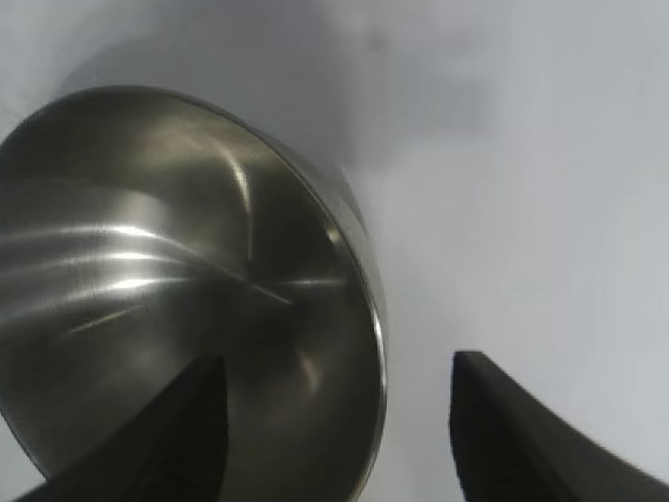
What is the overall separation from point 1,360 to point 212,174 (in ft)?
0.411

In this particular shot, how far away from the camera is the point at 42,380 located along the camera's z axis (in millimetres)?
270

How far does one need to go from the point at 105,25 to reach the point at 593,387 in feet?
0.987

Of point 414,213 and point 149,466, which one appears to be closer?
point 149,466

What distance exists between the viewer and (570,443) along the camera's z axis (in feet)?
0.278

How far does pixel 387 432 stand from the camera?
11.98 inches

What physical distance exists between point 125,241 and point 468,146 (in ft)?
0.566

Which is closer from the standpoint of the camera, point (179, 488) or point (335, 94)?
point (179, 488)

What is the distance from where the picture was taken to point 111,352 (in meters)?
0.293

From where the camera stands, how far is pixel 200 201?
307mm

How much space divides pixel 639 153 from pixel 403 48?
0.111 meters

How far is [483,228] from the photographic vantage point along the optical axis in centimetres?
27.7

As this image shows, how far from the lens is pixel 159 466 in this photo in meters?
0.080

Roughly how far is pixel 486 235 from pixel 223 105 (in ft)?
0.477

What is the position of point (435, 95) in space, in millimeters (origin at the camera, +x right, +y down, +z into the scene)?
(46, -71, 276)

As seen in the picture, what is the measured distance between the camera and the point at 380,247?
0.292 meters

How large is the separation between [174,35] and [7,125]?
0.117 metres

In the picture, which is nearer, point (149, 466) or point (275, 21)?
point (149, 466)

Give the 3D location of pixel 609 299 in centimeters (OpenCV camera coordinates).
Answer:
(11.9, 2.1, 26.6)

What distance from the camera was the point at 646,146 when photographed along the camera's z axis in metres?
0.254

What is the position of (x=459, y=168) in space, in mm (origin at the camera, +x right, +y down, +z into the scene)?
(57, -38, 277)
